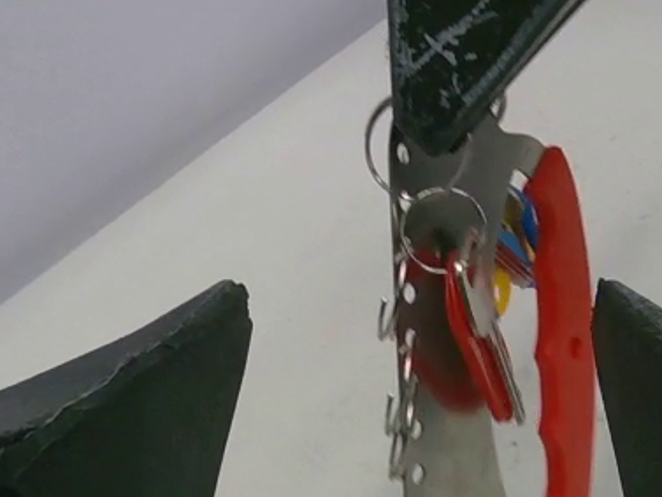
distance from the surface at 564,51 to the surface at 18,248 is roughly 0.524 metres
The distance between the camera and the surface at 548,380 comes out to 0.163 metres.
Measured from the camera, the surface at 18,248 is 0.669 metres away.
